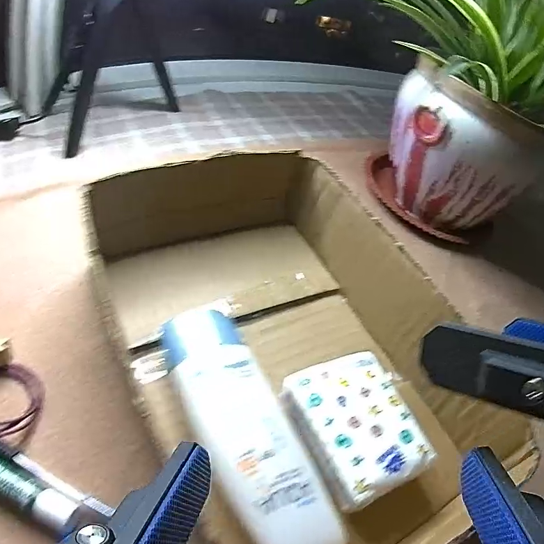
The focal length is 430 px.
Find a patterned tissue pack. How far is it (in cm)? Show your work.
Pixel: (358, 427)
Opposite edges: (322, 361), (393, 489)
Apparent size = √((393 - 322)² + (489 - 361)²) = 146 px
Physical size ≈ 7.5 cm
Distance from the camera = focal length × physical size / apparent size = 430 × 7.5 / 146 = 22.1 cm
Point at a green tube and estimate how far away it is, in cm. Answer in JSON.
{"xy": [12, 478], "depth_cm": 15.3}
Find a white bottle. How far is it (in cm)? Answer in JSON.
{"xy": [257, 436], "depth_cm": 19.0}
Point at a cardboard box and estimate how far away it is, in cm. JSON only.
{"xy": [388, 268], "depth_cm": 27.0}
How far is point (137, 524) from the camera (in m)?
0.076
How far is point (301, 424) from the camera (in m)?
0.208
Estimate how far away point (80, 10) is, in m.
0.293
